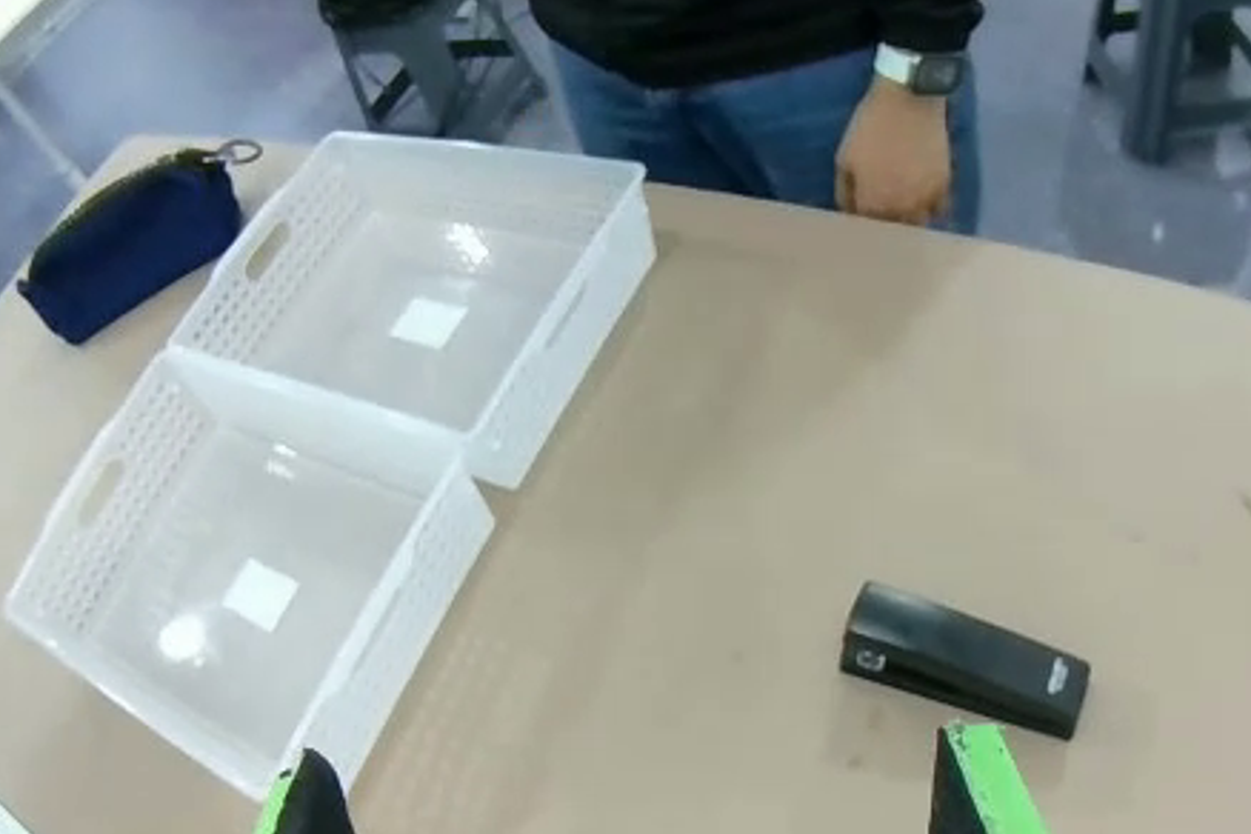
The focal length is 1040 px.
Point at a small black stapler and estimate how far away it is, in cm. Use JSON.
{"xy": [918, 646], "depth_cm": 45.4}
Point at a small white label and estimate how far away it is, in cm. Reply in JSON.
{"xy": [264, 589], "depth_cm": 60.3}
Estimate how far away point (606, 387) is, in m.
0.62
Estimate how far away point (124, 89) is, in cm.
271.1
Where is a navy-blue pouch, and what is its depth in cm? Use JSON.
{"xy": [167, 218], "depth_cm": 75.0}
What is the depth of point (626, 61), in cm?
76.3
